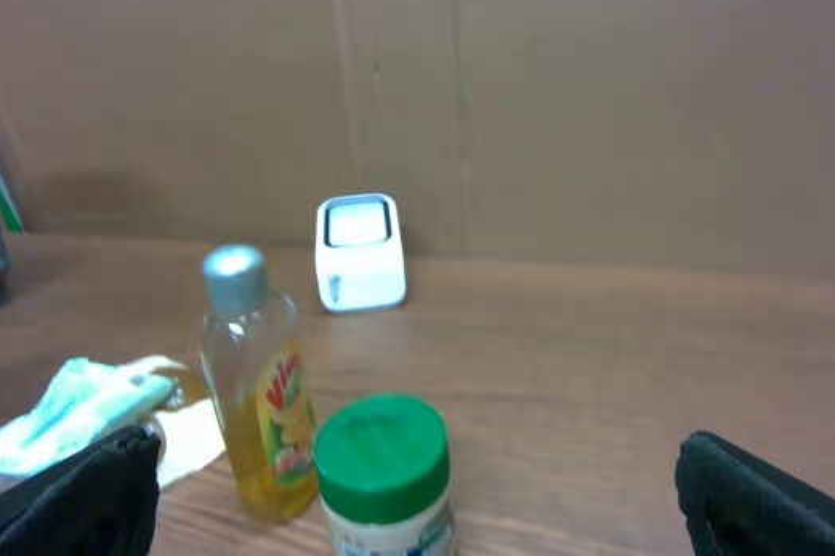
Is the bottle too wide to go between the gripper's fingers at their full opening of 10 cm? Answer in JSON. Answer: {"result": false}
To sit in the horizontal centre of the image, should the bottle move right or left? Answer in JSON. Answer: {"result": "right"}
